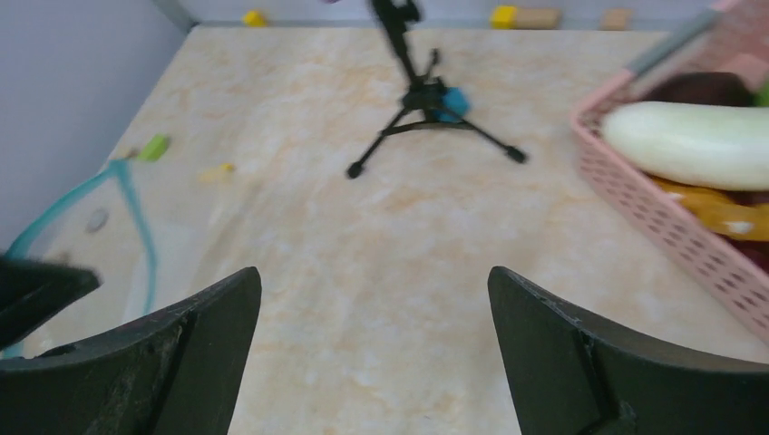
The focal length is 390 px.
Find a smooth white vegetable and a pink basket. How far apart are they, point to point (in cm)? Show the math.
Smooth white vegetable: at (695, 144), depth ≈ 25.7 cm
Pink basket: at (730, 29), depth ≈ 32.4 cm
Gap in the image plane ≈ 13.6 cm
Depth gap = 32.4 - 25.7 = 6.7 cm
Total distance = √(gap in the image plane² + depth gap²) = √(13.6² + 6.7²) = 15.2 cm
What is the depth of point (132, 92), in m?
0.744
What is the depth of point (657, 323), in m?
0.307
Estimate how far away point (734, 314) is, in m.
0.289
